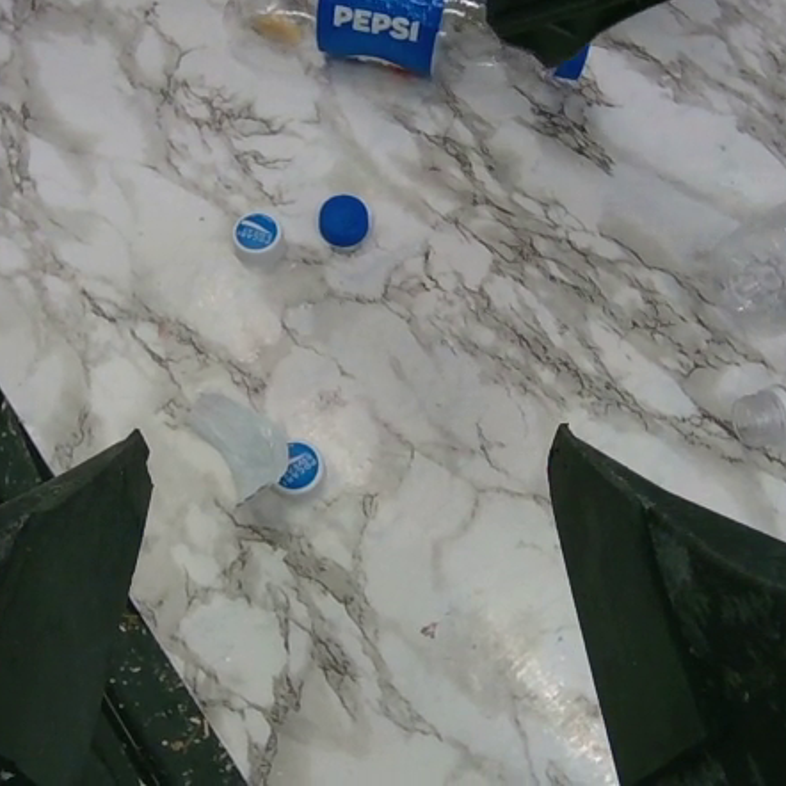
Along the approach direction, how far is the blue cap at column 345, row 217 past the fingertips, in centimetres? The blue cap at column 345, row 217 is 25.3 centimeters ahead.
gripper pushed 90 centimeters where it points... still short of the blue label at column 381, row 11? No
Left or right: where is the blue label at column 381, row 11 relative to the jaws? My answer: right.
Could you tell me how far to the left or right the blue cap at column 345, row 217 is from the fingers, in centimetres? It comes to 1.0 centimeters left.
